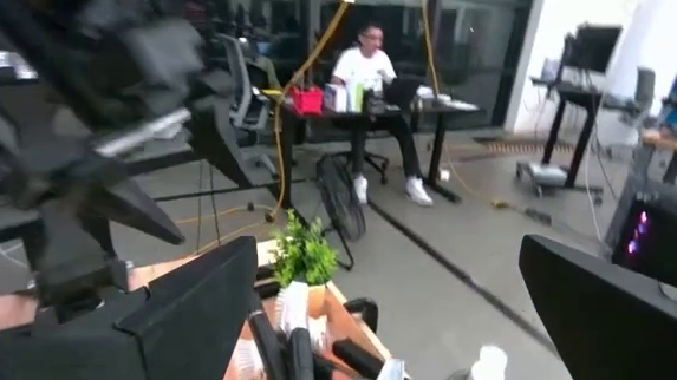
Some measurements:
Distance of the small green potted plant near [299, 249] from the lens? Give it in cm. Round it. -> 63 centimetres
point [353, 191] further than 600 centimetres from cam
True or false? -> false
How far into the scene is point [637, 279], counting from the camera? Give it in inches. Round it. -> 3 inches
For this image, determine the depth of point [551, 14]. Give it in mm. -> 4543 millimetres
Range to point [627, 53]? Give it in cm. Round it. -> 355 centimetres
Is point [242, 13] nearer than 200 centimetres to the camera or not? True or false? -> false
